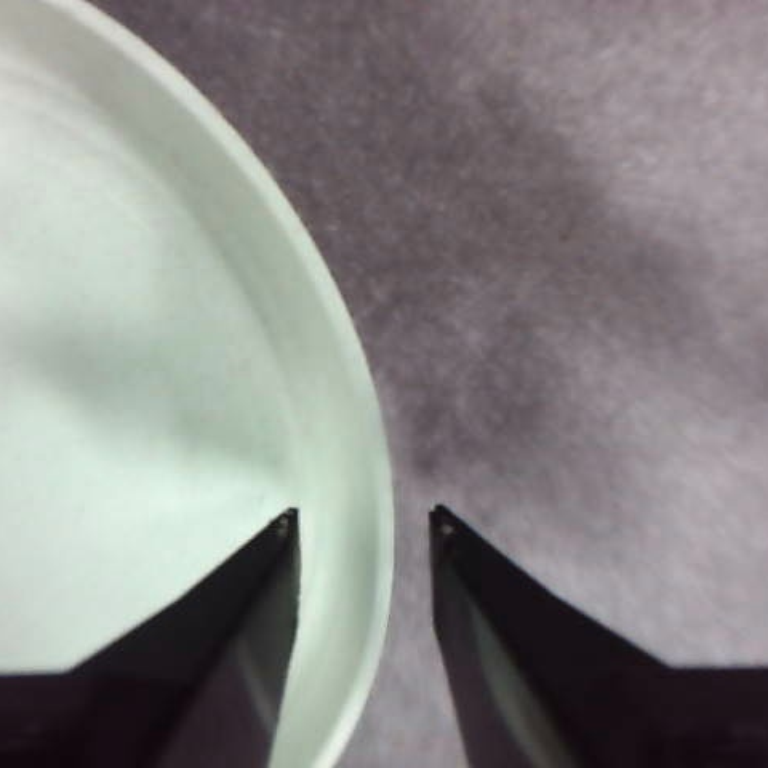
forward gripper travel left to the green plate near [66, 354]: 0.034 metres
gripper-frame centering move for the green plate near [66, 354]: Left 0.064 metres and up 0.023 metres
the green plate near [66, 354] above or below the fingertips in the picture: Above
